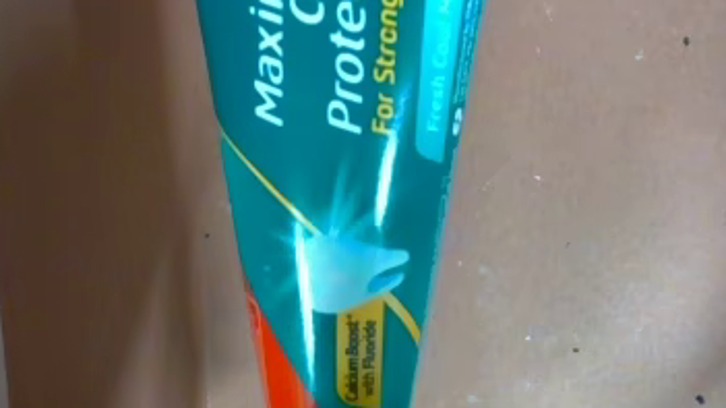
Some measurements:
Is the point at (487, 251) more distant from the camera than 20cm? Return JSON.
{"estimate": false}
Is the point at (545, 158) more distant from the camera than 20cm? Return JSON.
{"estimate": false}
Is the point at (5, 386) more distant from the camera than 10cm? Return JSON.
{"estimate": false}
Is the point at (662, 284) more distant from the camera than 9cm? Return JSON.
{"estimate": true}
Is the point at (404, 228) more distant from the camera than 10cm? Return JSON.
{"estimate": false}
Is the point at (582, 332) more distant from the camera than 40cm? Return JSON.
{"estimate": false}
